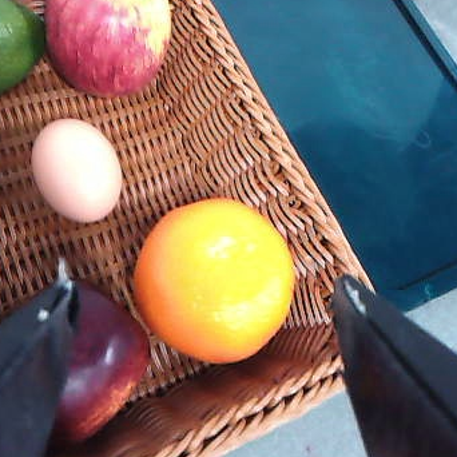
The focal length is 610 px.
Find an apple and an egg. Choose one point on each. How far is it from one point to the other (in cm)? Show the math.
Apple: at (106, 4), depth ≈ 31.9 cm
Egg: at (74, 158), depth ≈ 30.6 cm
Gap across the image ≈ 8.2 cm
Depth gap = 31.9 - 30.6 = 1.3 cm
Distance = √(gap across the image² + depth gap²) = √(8.2² + 1.3²) = 8.3 cm
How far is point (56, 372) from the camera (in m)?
0.111
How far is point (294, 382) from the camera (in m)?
0.267
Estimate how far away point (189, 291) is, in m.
0.272
